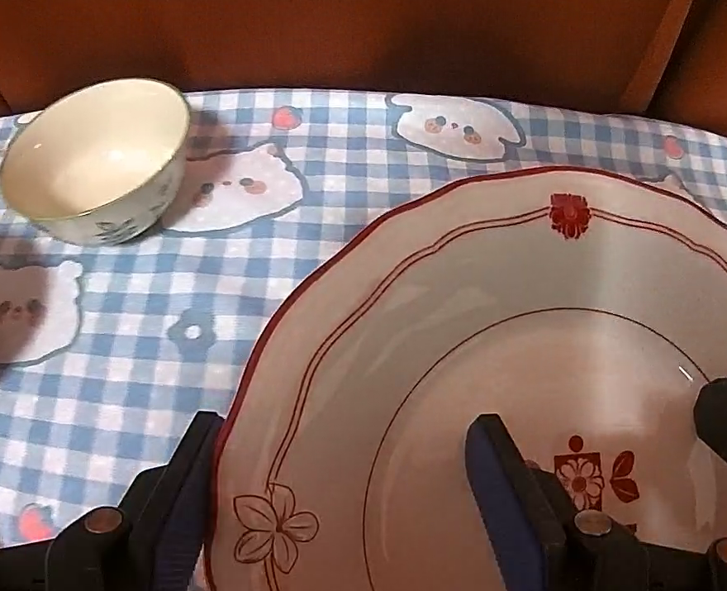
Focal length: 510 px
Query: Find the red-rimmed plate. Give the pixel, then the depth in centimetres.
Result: (507, 307), 13 centimetres
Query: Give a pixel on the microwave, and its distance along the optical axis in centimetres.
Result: I can't answer that: there isn't a microwave in the photo.
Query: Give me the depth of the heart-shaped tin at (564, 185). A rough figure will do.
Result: I can't see the heart-shaped tin here.
